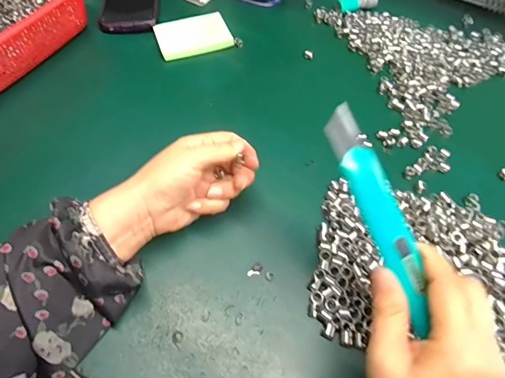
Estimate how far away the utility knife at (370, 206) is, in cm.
23.6
